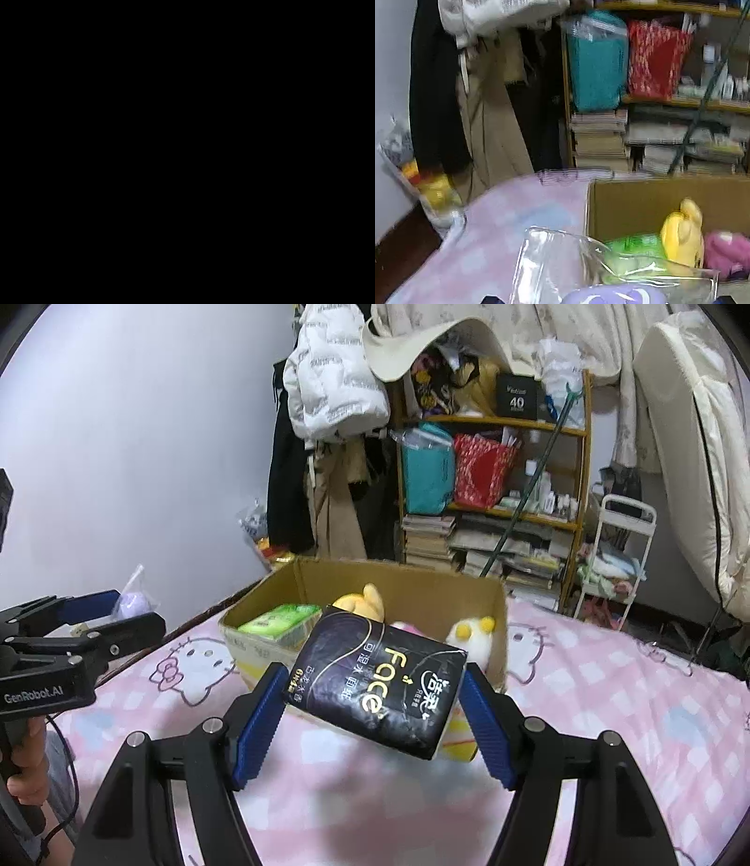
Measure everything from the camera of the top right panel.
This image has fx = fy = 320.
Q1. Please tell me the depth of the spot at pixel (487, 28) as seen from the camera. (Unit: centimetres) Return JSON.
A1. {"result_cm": 76.9}

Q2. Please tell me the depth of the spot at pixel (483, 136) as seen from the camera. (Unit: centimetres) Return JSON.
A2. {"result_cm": 110.1}

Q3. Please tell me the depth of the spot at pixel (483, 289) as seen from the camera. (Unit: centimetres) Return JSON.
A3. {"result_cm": 35.2}

